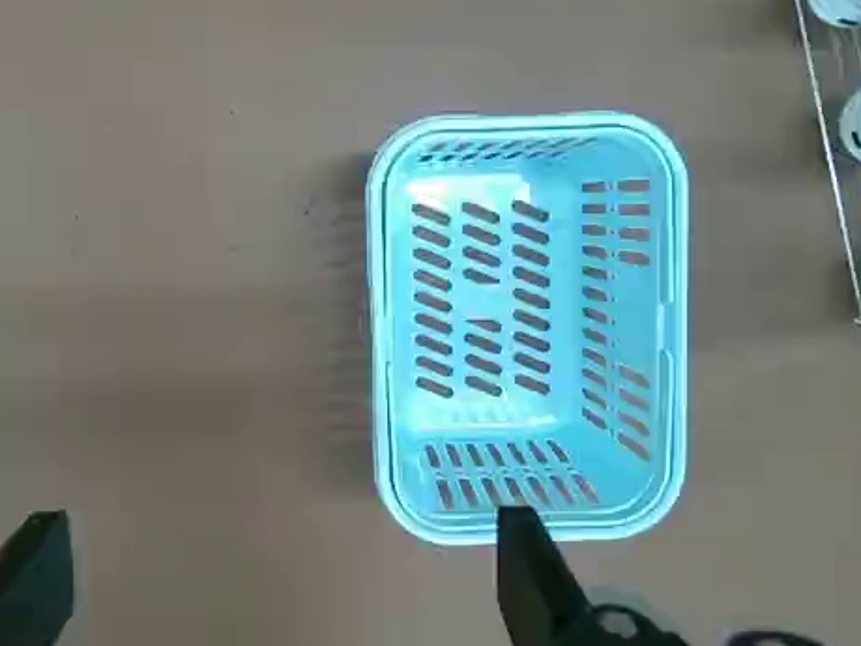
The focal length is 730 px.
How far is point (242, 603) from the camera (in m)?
0.624
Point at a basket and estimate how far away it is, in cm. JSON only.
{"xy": [384, 330], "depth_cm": 46.2}
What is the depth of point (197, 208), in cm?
59.6
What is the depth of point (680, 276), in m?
0.450
